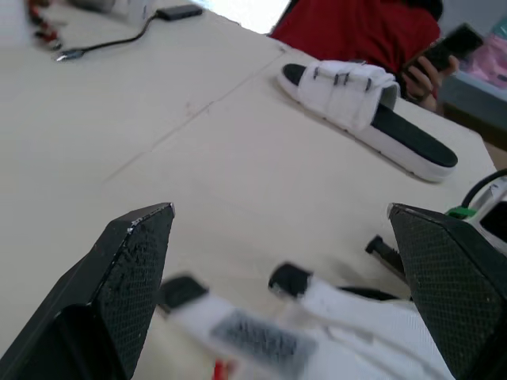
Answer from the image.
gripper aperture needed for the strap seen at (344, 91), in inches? About 3.2 inches.
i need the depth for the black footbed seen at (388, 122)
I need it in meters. About 0.400 meters.
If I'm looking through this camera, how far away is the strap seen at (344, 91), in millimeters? About 382 millimeters.
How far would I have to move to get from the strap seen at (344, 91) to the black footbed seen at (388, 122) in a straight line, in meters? About 0.074 meters.
